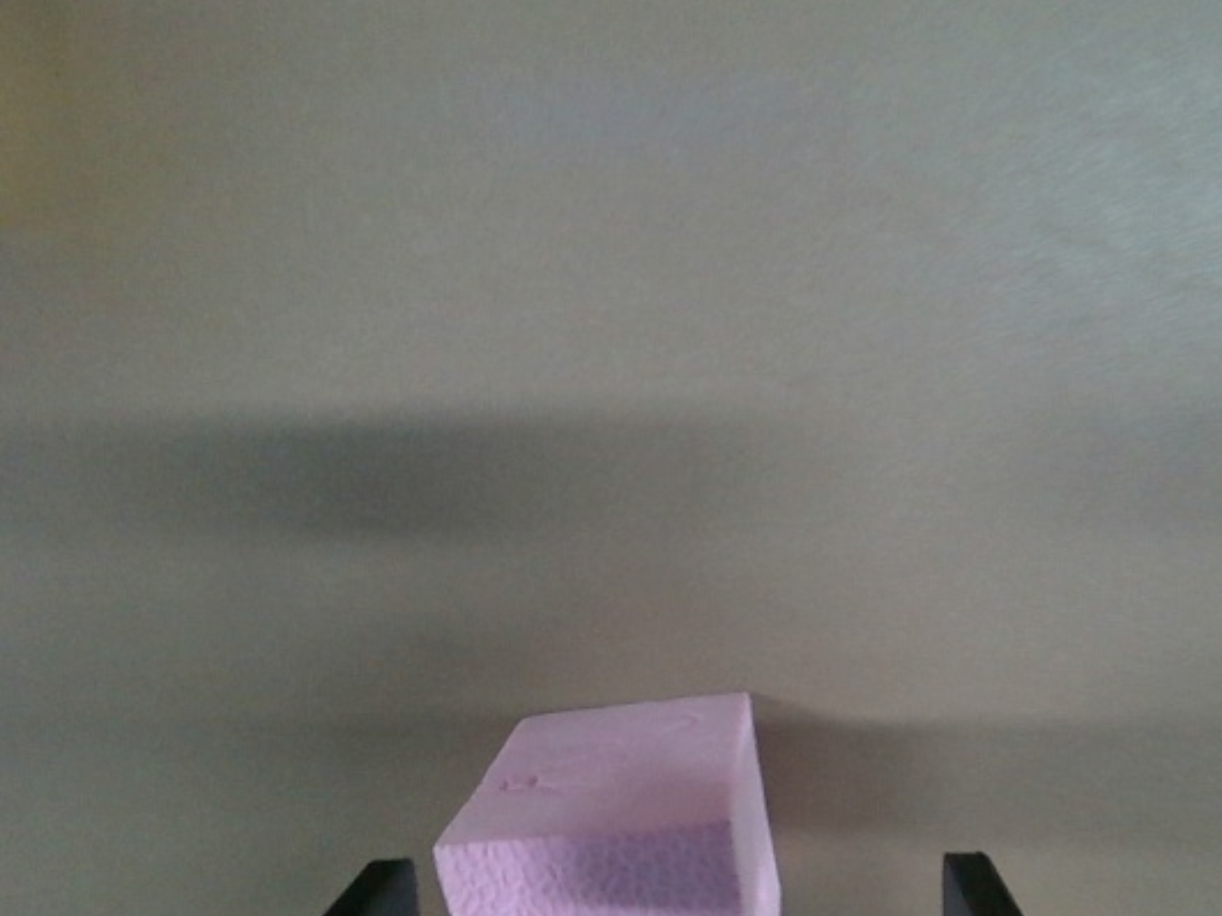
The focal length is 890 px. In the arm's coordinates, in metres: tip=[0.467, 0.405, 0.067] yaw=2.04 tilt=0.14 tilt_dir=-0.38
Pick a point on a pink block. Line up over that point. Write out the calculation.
Pink block: pixel (622, 896)
Spot straight below the gripper: (686, 853)
Gap right in the picture ≈ -0.013 m
Gap up in the picture ≈ -0.009 m
Picture right, in the arm's axes = (cos(yaw), sin(yaw)) = (cos(2.04), sin(2.04)) = (-0.452, 0.892)
Picture up, in the arm's axes = (-sin(yaw), cos(yaw)) = (-0.892, -0.452)
Move = gap right * picture right + gap up * picture up = -0.013 * (-0.452, 0.892) + (-0.009) * (-0.892, -0.452) = (0.014, -0.008) m
Target = tip + move = (0.467, 0.405) + (0.014, -0.008) = (0.481, 0.397) m
Length of the move = sqrt(0.014^2 + (-0.008)^2) = 0.016 m
Lined up to begin with (within 0.02 m)? 0.016 < 0.02, so yes
